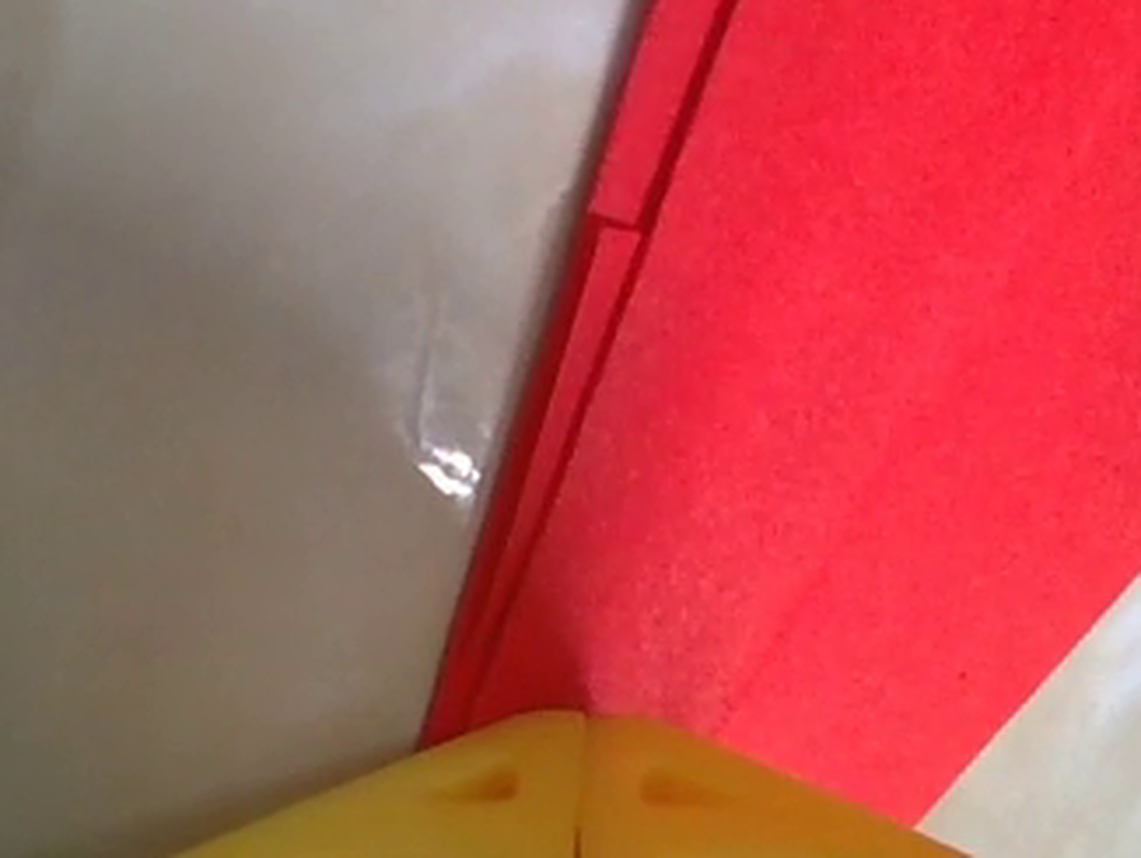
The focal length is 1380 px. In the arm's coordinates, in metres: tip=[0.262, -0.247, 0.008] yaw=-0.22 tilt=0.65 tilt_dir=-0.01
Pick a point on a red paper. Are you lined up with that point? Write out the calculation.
Red paper: pixel (974, 218)
Where the gripper would land if it went straight down: (569, 777)
Offset right in the image ≈ 0.032 m
Offset up in the image ≈ 0.036 m
Image right, in the arm's axes = (cos(yaw), sin(yaw)) = (cos(-0.22), sin(-0.22)) = (0.976, -0.218)
Image up, in the arm's axes = (-sin(yaw), cos(yaw)) = (0.218, 0.976)
Move = offset right · image right + offset up · image up = 0.032 · (0.976, -0.218) + 0.036 · (0.218, 0.976) = (0.039, 0.028) m
Goal = tip + move = (0.262, -0.247) + (0.039, 0.028) = (0.301, -0.219) m
Distance to move = √(0.039² + 0.028²) = 0.048 m
Lined up (within 0.02 m)? 0.048 ≥ 0.02, so no
